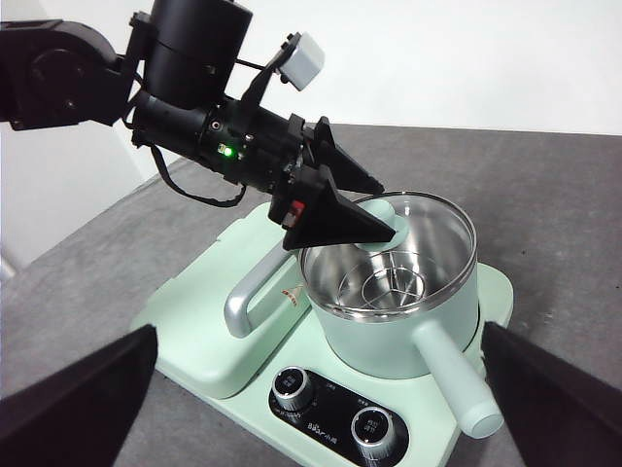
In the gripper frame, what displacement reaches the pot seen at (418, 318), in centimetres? Using the gripper's own axes, the move from the fingertips to the pot seen at (418, 318) is 7.6 cm right, 11.2 cm down and 18.6 cm forward.
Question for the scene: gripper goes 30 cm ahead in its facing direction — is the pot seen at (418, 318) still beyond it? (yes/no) no
